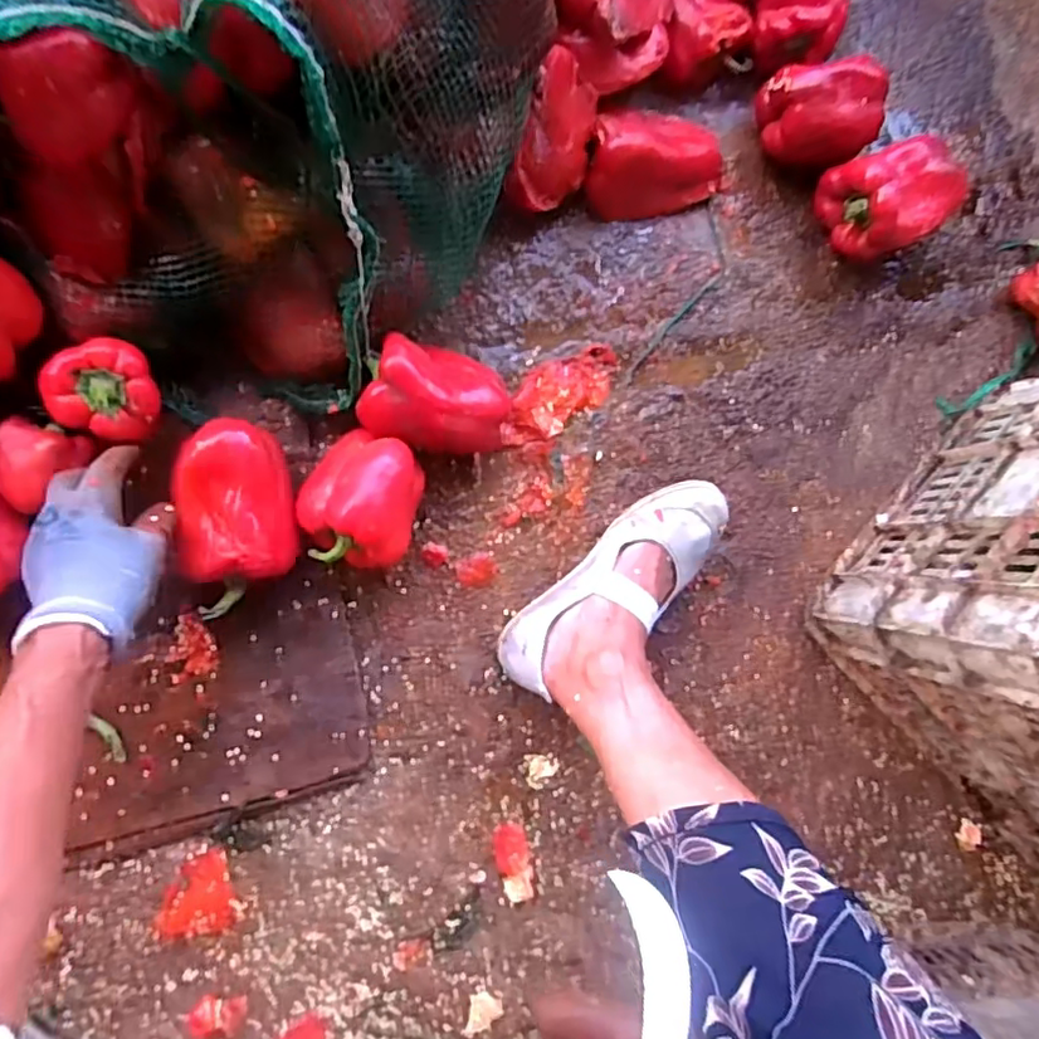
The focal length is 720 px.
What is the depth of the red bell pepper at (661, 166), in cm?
64.8
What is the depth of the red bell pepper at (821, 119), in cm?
66.4
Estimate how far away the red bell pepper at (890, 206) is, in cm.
67.1
